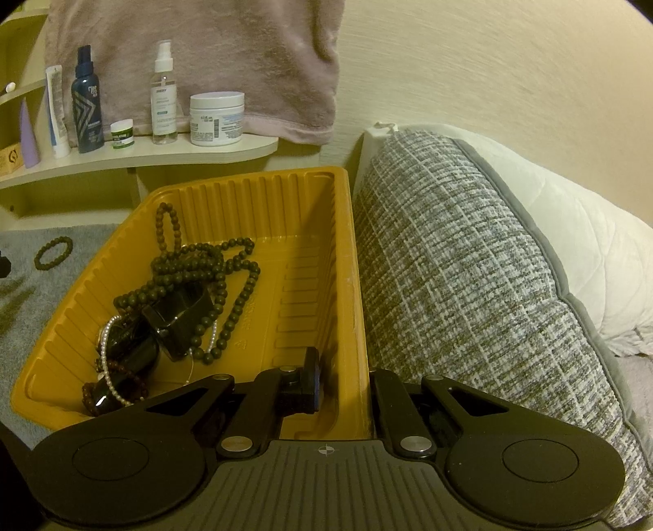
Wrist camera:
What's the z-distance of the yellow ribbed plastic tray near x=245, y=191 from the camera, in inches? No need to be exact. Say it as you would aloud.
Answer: eleven inches
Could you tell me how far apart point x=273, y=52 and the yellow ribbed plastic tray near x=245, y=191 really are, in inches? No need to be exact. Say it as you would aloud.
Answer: seven inches
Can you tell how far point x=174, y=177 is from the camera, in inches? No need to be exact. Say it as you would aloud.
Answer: thirteen inches
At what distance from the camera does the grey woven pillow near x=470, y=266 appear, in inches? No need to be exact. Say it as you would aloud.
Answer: seven inches
